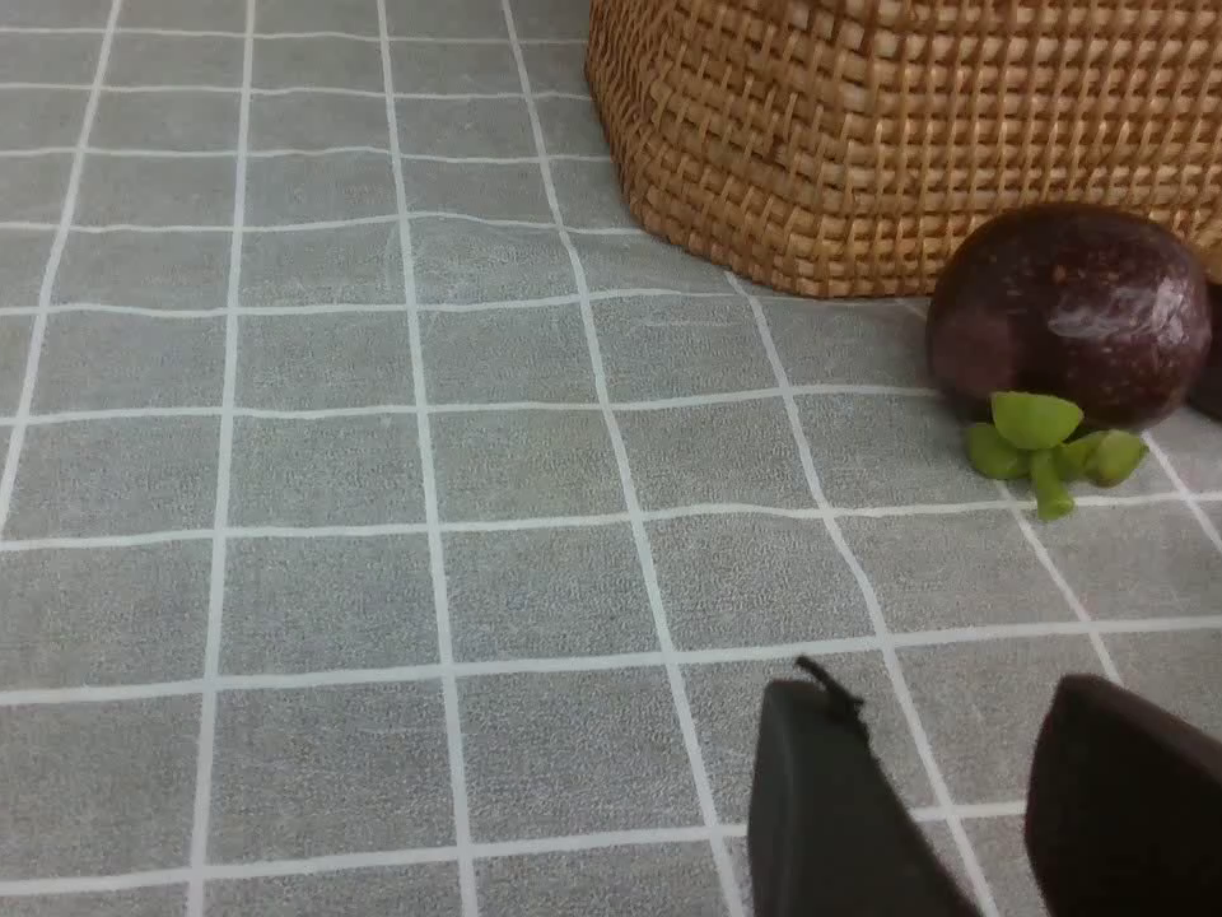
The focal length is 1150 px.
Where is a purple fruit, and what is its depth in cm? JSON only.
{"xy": [1067, 312], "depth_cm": 25.5}
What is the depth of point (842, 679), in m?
0.24
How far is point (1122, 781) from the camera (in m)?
0.10
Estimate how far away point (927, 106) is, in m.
0.28
